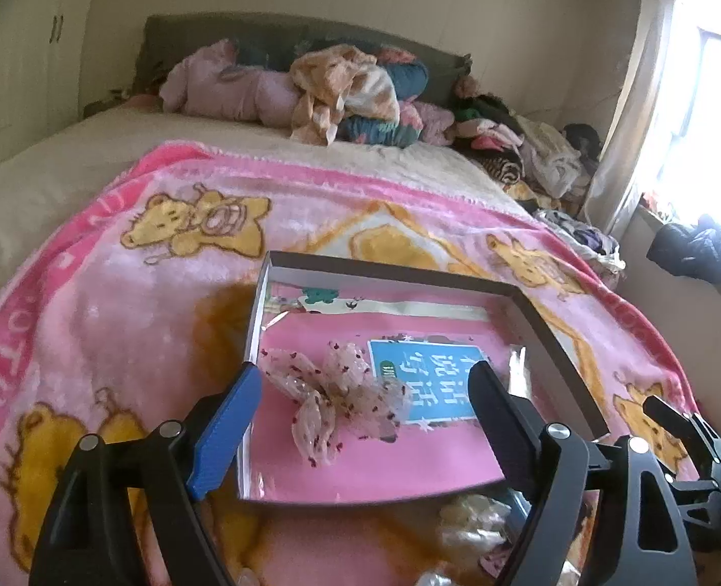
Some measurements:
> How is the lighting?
Daylight from the window on the right is very bright and washed out, while the rest of the room is dimmer.
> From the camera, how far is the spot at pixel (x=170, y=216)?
14.6 in
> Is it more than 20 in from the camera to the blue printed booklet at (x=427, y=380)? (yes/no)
no
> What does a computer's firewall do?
Filters network traffic
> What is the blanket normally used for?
Keeping warm in bed
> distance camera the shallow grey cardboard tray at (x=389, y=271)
13.1 in
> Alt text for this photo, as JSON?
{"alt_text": "A shallow box with a pink inside sits on a pink bear-patterned blanket on a bed, with black gripper jaws in the foreground."}
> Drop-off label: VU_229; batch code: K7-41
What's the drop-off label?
The drop-off label is VU_229.
